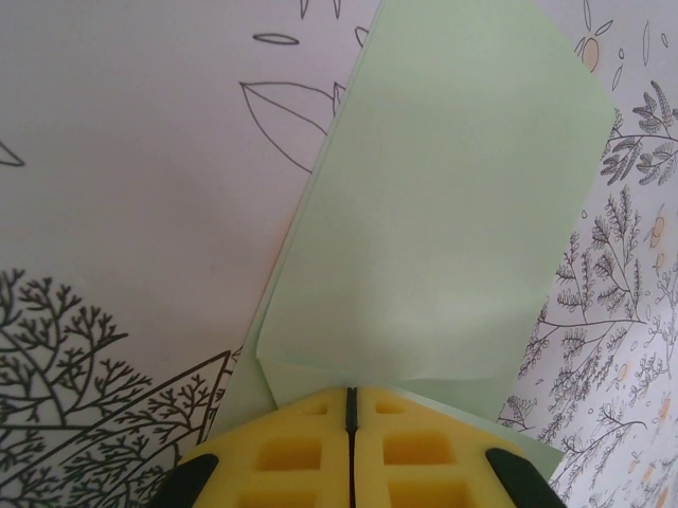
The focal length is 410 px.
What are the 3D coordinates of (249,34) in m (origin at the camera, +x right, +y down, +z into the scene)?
(-0.015, -0.034, 0.064)

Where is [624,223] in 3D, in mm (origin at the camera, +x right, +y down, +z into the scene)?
(108, -12, 157)

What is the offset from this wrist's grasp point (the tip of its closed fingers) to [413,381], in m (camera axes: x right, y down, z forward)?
(0.017, -0.001, 0.013)

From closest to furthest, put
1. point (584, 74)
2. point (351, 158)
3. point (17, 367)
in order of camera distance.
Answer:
point (17, 367) < point (351, 158) < point (584, 74)

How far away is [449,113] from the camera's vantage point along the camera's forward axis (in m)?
0.092

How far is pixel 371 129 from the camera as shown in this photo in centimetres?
8.1

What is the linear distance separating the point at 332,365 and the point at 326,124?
0.050 meters

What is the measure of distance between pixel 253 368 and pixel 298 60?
0.183 feet

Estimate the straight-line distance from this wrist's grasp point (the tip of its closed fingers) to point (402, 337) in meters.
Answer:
0.020

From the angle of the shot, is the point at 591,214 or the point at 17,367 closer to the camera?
the point at 17,367

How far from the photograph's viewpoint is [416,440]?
0.071 metres

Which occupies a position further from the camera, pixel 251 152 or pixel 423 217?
pixel 423 217

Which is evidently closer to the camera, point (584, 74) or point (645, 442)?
point (584, 74)

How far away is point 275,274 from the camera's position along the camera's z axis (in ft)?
0.251

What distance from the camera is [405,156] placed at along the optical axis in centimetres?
8.7

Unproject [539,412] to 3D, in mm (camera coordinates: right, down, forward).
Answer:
(73, 59, 152)

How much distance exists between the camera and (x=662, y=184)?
0.169m

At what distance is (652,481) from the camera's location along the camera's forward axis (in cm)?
27.1

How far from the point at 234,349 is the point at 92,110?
44mm

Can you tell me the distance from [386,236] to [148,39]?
0.055 meters

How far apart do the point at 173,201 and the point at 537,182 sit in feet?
0.325

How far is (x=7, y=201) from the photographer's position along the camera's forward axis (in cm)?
5.2

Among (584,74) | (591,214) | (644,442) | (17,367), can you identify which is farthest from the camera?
(644,442)

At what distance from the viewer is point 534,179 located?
116mm

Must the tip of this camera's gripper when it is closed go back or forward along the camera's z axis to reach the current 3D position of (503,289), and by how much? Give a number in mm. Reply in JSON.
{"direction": "forward", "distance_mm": 27}

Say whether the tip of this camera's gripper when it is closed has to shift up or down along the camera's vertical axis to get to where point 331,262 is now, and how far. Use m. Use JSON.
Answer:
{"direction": "up", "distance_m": 0.033}
